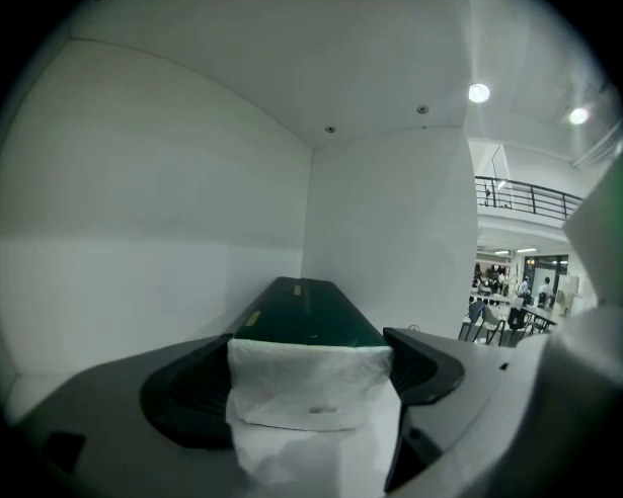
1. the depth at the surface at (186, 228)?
approximately 0.113 metres
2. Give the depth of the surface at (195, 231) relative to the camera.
approximately 0.119 metres
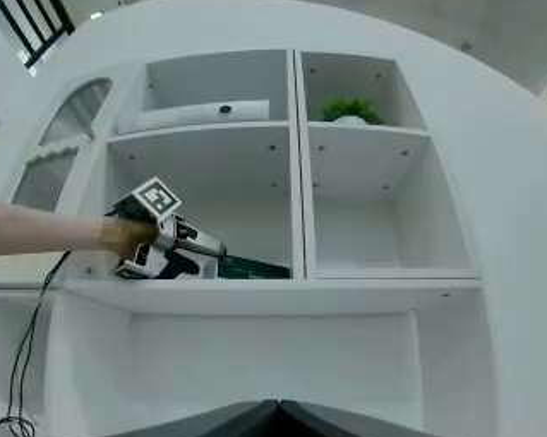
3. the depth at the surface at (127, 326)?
approximately 0.516 metres
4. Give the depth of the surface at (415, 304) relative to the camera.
approximately 0.429 metres
